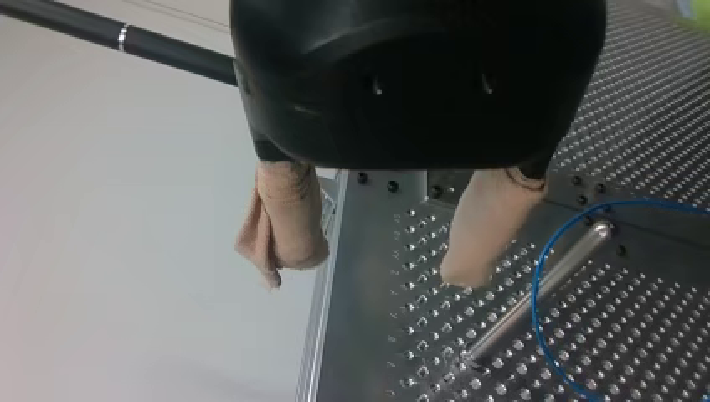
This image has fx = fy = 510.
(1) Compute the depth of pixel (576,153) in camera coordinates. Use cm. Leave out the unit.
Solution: 60.3
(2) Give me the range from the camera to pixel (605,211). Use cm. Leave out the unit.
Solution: 54.2
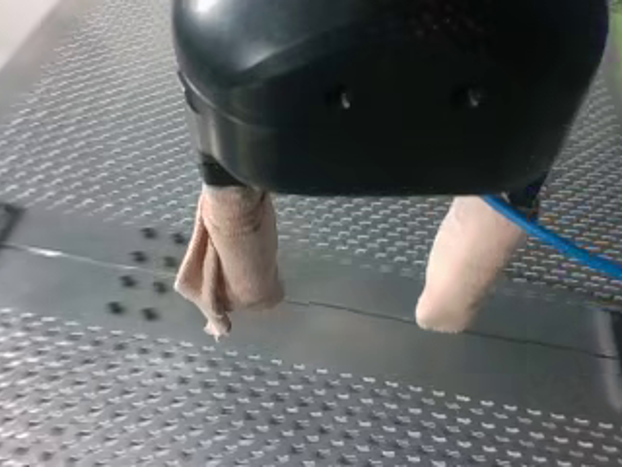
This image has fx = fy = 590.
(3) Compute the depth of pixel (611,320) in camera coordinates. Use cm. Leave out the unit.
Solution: 53.4
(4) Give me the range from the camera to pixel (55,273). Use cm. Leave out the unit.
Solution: 54.3
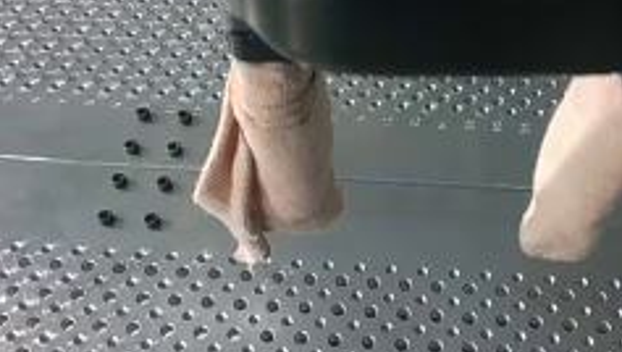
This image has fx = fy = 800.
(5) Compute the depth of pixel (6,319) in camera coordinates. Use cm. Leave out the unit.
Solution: 50.3
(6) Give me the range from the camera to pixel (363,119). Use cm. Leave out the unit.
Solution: 56.8
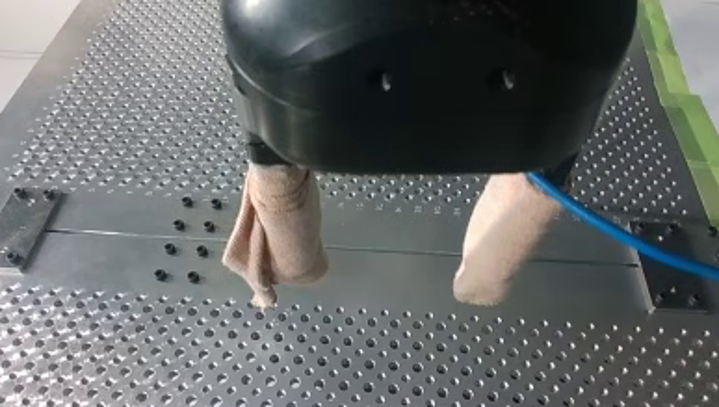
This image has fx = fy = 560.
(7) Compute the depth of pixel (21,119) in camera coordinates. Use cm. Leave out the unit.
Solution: 66.1
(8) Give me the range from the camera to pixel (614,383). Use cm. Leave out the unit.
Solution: 45.3
